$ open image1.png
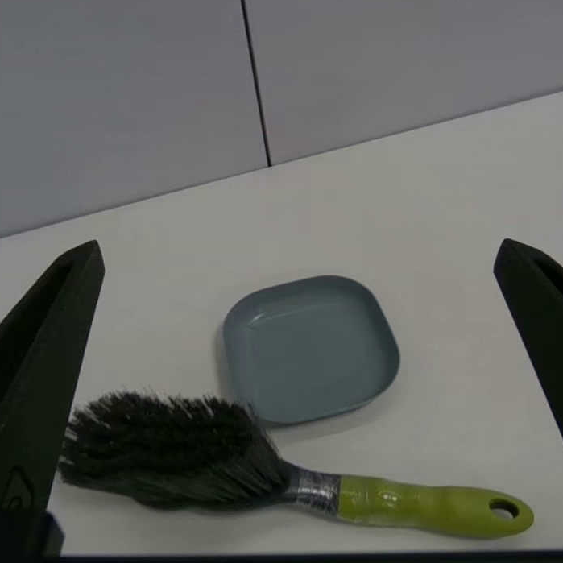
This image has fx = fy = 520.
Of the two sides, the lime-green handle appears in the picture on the right.
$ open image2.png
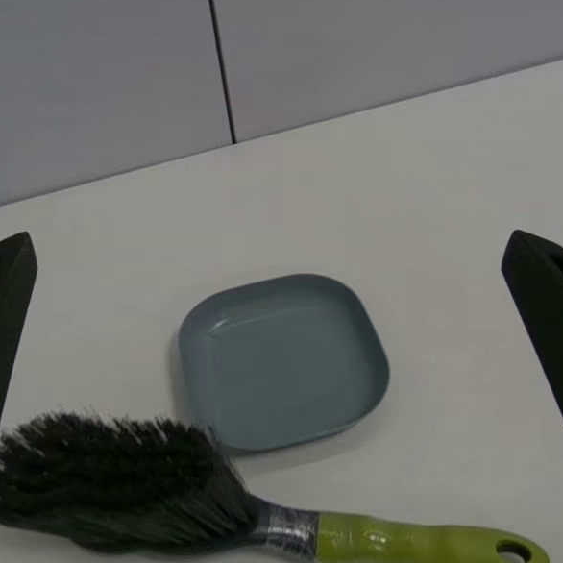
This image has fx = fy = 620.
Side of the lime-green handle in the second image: right.
